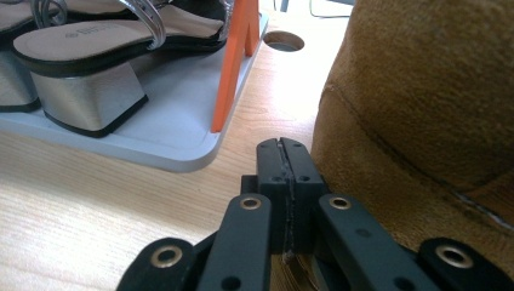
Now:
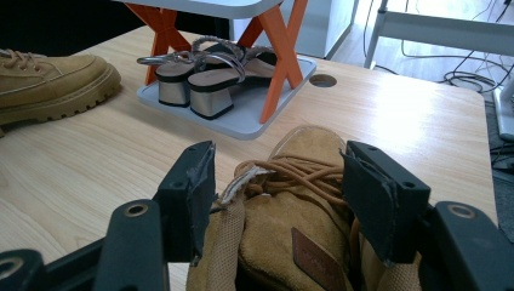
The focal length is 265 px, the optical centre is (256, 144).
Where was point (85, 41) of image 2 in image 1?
out of view
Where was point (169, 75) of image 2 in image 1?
out of view
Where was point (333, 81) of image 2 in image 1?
[298, 42]
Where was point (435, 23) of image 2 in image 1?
out of view
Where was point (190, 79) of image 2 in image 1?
[23, 44]
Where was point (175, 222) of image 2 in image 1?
on the gripper
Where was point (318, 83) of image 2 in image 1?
[275, 45]
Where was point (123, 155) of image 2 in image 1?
out of view
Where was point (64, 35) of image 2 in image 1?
out of view
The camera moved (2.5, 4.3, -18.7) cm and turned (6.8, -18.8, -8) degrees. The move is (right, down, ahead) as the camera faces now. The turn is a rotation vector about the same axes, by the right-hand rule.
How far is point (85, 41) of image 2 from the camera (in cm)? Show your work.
In image 1: out of view, so can't triangulate
Depth ~ 118.2 cm
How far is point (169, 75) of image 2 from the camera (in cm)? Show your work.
In image 1: out of view, so can't triangulate
Depth ~ 37.9 cm
